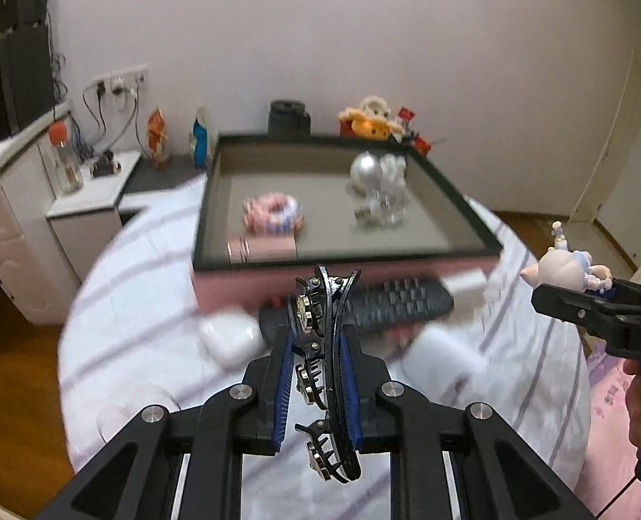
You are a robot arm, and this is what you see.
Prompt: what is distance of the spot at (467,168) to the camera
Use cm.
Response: Close to 148.4 centimetres.

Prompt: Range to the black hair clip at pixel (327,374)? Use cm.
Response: Its depth is about 10.3 centimetres.

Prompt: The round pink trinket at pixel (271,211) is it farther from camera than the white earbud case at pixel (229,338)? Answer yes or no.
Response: Yes.

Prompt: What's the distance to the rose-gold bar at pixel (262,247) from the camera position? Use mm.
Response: The camera is 216 millimetres from the rose-gold bar at pixel (262,247).

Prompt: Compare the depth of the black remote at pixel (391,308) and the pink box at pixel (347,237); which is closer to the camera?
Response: The black remote, I think.

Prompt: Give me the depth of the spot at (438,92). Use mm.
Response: 1117 millimetres, roughly.

